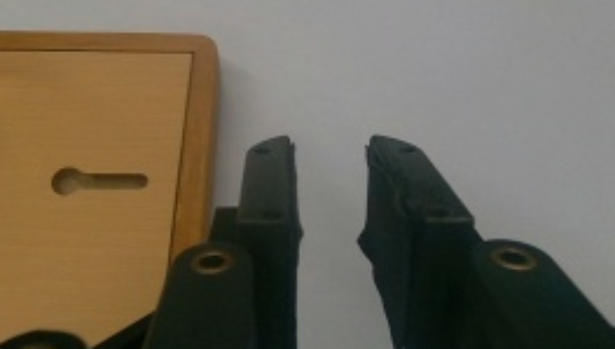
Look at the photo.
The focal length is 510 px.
Operator: Depth to point (17, 97), please. (Unit: centimeters)
Robot: Estimated at 17.9 centimetres.
Operator: Point (387, 111) from point (606, 235), distance in centimeters?
Robot: Roughly 9.2 centimetres.
Operator: Give the depth of point (606, 235) relative to the camera. (Unit: centimeters)
Robot: 19.2 centimetres, roughly.
Operator: How much further away from here is point (387, 111) than point (340, 282) in centimeters?
Robot: Around 3.2 centimetres, I think.
Operator: Estimate the camera's range to point (513, 45). (Unit: centimeters)
Robot: I'd say 22.9 centimetres.
